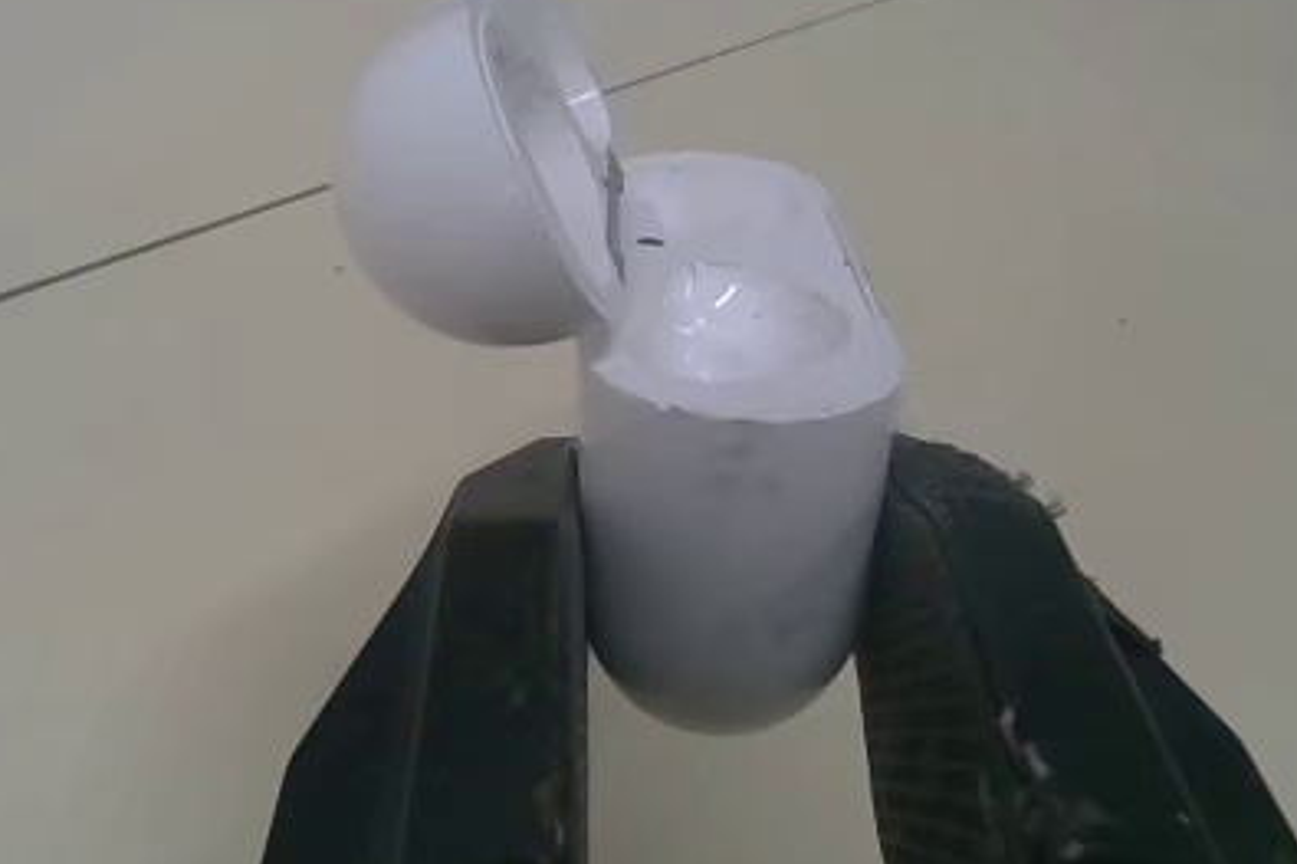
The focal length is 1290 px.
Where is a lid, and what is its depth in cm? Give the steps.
Position in the image: (474, 182)
Endpoints: (438, 10), (512, 343)
Size in the image = √((512 - 438)² + (343 - 10)²) = 341 px
Actual size ≈ 2.1 cm
Depth = focal length × actual size / size in the image = 1290 × 2.1 / 341 = 7.9 cm
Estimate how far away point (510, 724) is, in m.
0.065
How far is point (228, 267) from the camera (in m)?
0.219
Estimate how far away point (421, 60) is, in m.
0.075
